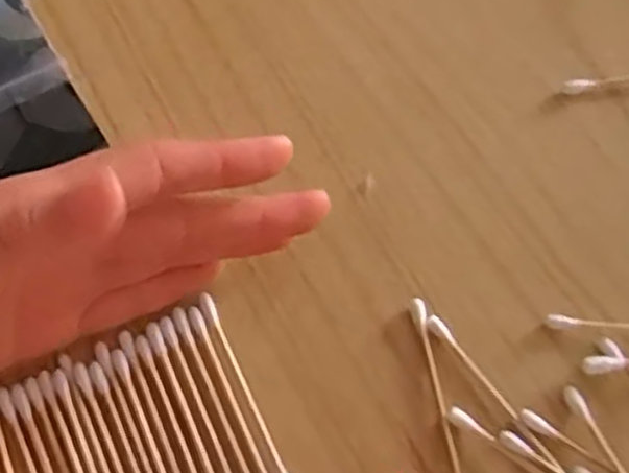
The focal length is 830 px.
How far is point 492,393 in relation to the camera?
0.918ft

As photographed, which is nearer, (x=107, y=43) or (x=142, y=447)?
(x=142, y=447)

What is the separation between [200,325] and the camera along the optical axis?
0.278 m

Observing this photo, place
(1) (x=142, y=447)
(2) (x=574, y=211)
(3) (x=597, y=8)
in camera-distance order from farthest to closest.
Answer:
(3) (x=597, y=8)
(2) (x=574, y=211)
(1) (x=142, y=447)

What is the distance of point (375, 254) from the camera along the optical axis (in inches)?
11.64

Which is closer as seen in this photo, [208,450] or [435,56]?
[208,450]

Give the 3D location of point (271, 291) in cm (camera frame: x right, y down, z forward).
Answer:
(-1.5, 1.9, 28.8)

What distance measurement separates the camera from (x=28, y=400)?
26.5cm

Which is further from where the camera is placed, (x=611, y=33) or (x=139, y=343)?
(x=611, y=33)

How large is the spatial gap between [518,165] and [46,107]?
0.176 m

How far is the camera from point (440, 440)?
274 millimetres

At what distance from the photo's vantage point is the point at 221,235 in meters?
0.257

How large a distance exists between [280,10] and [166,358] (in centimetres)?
14.5

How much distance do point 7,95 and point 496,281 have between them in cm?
18.9

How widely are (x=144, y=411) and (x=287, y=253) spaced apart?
7.2 centimetres

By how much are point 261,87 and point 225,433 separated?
128 mm

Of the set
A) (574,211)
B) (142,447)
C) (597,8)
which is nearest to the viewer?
(142,447)

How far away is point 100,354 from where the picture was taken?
0.271 m

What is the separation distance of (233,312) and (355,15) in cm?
13.1

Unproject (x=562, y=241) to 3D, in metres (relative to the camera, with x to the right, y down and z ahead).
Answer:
(0.085, 0.001, 0.302)

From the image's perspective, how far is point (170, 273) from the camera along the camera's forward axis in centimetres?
27.1

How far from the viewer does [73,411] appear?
10.43 inches

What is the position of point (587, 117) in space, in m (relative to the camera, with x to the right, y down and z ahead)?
(0.101, -0.045, 0.321)
